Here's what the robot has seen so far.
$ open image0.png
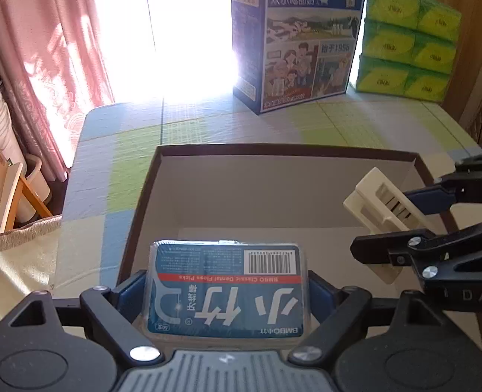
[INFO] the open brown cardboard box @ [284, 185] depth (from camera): 25.6 centimetres.
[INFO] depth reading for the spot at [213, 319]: 11.8 centimetres.
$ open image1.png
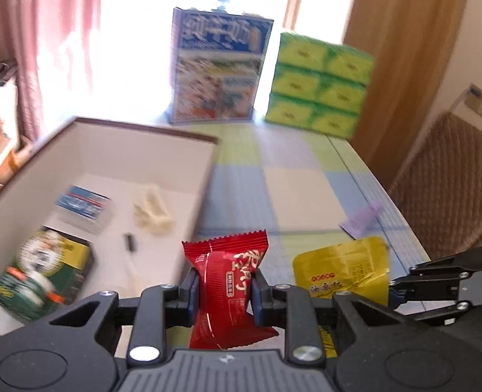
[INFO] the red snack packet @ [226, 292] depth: 12.0 centimetres.
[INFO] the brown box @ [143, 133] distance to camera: 39.5 centimetres.
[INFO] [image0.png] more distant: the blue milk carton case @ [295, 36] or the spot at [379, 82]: The spot at [379, 82].
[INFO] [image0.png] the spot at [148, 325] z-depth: 11.6 centimetres.
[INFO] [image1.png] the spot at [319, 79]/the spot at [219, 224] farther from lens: The spot at [319, 79].
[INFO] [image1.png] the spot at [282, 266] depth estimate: 38.8 centimetres.
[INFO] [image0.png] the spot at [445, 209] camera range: 15.1 centimetres.
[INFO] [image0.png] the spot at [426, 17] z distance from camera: 39.7 centimetres.
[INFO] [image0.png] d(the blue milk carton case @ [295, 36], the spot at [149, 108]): 28.5 centimetres.
